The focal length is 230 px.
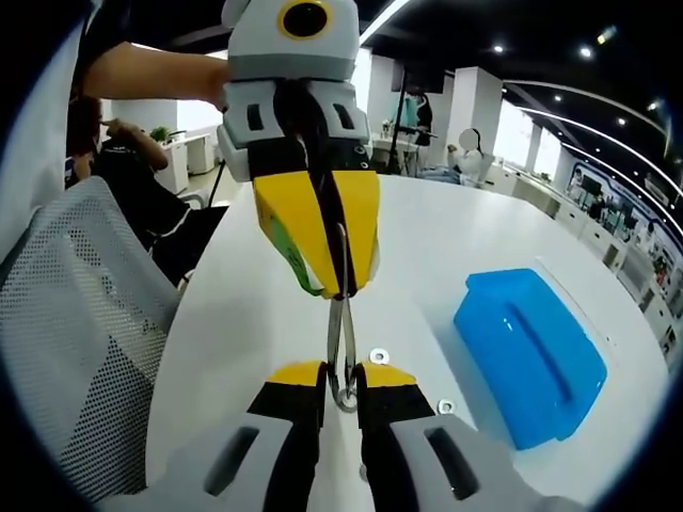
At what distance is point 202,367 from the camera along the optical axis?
135 mm

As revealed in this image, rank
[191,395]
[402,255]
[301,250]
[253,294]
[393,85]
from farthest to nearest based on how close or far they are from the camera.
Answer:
[393,85] > [402,255] > [253,294] > [191,395] > [301,250]

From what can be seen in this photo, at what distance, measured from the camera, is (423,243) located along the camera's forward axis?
1.051 ft

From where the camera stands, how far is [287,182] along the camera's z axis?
75 millimetres

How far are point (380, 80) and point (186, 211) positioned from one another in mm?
4121

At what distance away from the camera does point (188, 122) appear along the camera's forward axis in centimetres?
299.2

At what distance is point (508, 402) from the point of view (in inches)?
4.47

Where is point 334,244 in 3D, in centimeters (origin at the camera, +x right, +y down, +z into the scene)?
(-0.3, -0.6, 8.1)

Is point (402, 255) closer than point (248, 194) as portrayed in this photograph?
Yes

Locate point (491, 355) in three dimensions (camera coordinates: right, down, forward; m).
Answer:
(0.120, 0.077, 0.144)

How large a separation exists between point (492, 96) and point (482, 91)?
10.58 inches

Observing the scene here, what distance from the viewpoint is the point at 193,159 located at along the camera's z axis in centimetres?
297.9

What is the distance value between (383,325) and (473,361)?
91mm

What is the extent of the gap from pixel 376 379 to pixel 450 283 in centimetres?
20.2

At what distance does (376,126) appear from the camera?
11.827ft

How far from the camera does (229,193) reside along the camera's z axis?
241.9cm

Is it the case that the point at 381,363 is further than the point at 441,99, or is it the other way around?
the point at 441,99

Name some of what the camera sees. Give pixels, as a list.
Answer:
- tweezers (343, 342)
